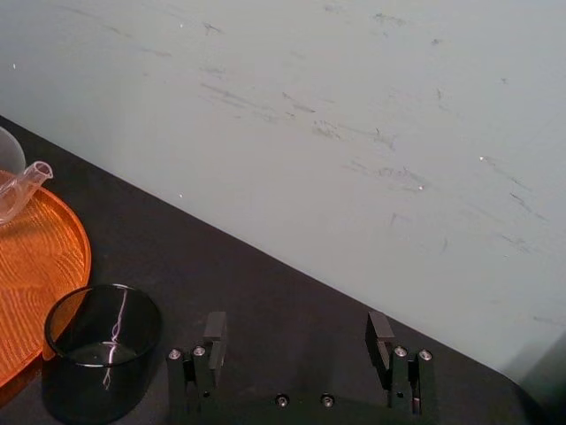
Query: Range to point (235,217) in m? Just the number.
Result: 0.446
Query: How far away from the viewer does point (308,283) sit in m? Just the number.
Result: 0.424
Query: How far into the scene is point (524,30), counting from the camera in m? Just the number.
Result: 0.292
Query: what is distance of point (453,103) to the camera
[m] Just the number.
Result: 0.327
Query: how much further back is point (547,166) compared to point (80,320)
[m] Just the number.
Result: 0.086
